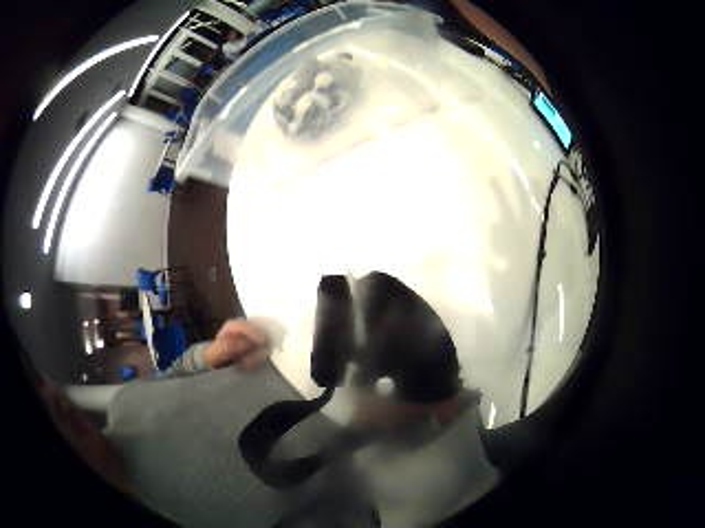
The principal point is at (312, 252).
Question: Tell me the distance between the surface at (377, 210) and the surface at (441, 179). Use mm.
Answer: Close to 97 mm.

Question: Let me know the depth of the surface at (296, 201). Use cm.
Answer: Close to 29.4 cm.

